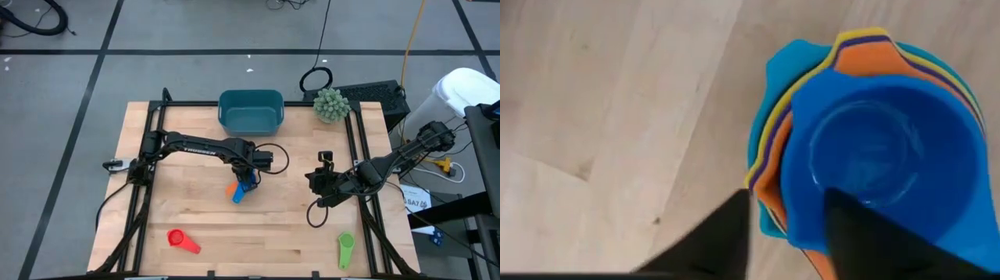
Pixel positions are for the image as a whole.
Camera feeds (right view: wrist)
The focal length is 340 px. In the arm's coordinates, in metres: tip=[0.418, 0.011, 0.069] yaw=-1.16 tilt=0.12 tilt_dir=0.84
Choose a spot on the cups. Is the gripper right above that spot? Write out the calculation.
Cups: at (788, 183)
Going straight down, the gripper lands at: (791, 206)
Error right in the image ~ -0.001 m
Error up in the image ~ 0.008 m
Image right, in the arm's axes = (cos(yaw), sin(yaw)) = (cos(-1.16), sin(-1.16)) = (0.399, -0.917)
Image up, in the arm's axes = (-sin(yaw), cos(yaw)) = (0.917, 0.399)
Move = error right * image right + error up * image up = -0.001 * (0.399, -0.917) + 0.008 * (0.917, 0.399) = (0.007, 0.004) m
Target = tip + move = (0.418, 0.011) + (0.007, 0.004) = (0.425, 0.015) m
Distance to move = sqrt(0.007**2 + 0.004**2) = 0.008 m
Lined up (within 0.02 m)? 0.008 < 0.02, so yes
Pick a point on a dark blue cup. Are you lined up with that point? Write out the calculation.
Dark blue cup: at (882, 156)
Going straight down, the gripper lands at: (791, 206)
Error right in the image ~ 0.034 m
Error up in the image ~ 0.013 m
Image right, in the arm's axes = (cos(yaw), sin(yaw)) = (cos(-1.16), sin(-1.16)) = (0.399, -0.917)
Image up, in the arm's axes = (-sin(yaw), cos(yaw)) = (0.917, 0.399)
Move = error right * image right + error up * image up = 0.034 * (0.399, -0.917) + 0.013 * (0.917, 0.399) = (0.025, -0.026) m
Target = tip + move = (0.418, 0.011) + (0.025, -0.026) = (0.443, -0.015) m
Distance to move = sqrt(0.025**2 + (-0.026)**2) = 0.036 m
Lined up (within 0.02 m)? 0.036 >= 0.02, so no
